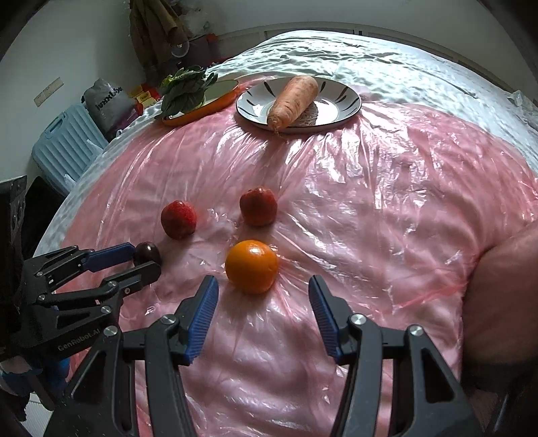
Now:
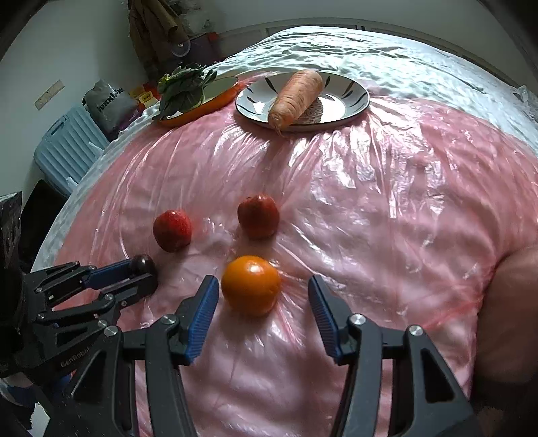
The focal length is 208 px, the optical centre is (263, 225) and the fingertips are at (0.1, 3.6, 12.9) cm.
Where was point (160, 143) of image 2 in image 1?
[164, 141]
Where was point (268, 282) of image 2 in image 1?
[268, 261]
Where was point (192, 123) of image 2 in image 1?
[194, 123]
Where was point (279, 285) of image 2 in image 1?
[277, 267]
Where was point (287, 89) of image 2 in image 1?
[285, 94]
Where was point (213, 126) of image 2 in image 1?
[215, 127]
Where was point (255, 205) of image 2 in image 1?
[255, 196]
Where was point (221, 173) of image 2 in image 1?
[223, 170]
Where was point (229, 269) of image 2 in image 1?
[233, 251]
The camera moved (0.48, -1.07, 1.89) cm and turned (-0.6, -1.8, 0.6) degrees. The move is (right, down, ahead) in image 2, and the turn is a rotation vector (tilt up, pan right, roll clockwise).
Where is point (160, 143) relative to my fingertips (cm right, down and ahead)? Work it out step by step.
Same point in image 1: (164, 141)
Lens distortion: noticeable, but triangulation still works here
With the camera's turn undone = (164, 141) rotated by (0.6, 1.8, -0.6) degrees = (171, 141)
Parallax in x = 171 - 160 = 11 px
Pixels from centre = 171 - 263 = -92 px
Depth = (focal length × move right - pixels from centre × move ahead) / parallax = (208 × 0.48 - (-92) × 1.89) / 11 = (99.84 - (-173.88)) / 11 = 273.72 / 11 = 24.9 cm
Right of the camera ≈ -14.4 cm
Down from the camera ≈ -11.4 cm
Offset = (right, down, depth) - fingertips = (-14.4, -11.4, 24.9) - (0.1, 3.6, 12.9) = (-14.5, -15.0, 12.0) cm
Is that point where the fingertips would close? no
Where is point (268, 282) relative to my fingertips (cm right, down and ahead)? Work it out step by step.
Same point in image 1: (268, 261)
Lens distortion: small
With the camera's turn undone = (268, 261) rotated by (0.6, 1.8, -0.6) degrees = (275, 259)
Parallax in y = 259 - 282 = -23 px
Pixels from centre = 259 - 225 = 34 px
Depth = (focal length × move down - pixels from centre × move ahead) / parallax = (208 × (-1.07) - 34 × 1.89) / (-23) = (-222.56 - 64.26) / (-23) = -286.82 / (-23) = 12.5 cm
Right of the camera ≈ 0.3 cm
Down from the camera ≈ 3.6 cm
Offset = (right, down, depth) - fingertips = (0.3, 3.6, 12.5) - (0.1, 3.6, 12.9) = (0.2, 0.0, -0.4) cm
Is that point where the fingertips would close? yes
